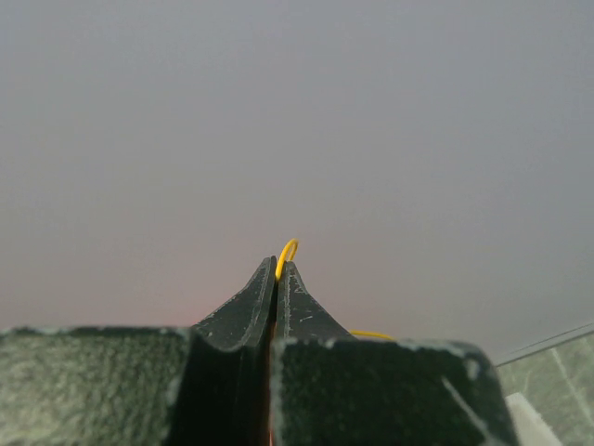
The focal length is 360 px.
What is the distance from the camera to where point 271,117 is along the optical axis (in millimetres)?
279

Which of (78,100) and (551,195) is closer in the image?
(78,100)

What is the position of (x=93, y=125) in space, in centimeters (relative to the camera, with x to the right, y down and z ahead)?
(-14.6, -7.2, 26.0)

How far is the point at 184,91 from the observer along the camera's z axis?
25.8 centimetres

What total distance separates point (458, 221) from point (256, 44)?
0.841 feet

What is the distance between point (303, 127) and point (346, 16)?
83 millimetres

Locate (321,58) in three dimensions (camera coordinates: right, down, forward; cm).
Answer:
(1.9, -12.1, 26.1)

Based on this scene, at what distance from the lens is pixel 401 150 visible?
0.313m

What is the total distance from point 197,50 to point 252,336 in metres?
0.229

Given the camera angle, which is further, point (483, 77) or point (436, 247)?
point (436, 247)

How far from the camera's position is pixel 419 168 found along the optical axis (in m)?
0.326

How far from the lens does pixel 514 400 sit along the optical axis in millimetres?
416

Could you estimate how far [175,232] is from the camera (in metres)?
0.322

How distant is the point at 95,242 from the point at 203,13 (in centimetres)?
20.7

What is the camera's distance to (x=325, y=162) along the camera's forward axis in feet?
1.009

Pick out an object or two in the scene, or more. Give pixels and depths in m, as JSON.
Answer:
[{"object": "back wall", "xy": [297, 111], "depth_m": 0.280}]

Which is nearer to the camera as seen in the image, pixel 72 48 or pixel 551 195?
pixel 72 48

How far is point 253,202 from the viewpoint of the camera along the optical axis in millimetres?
318
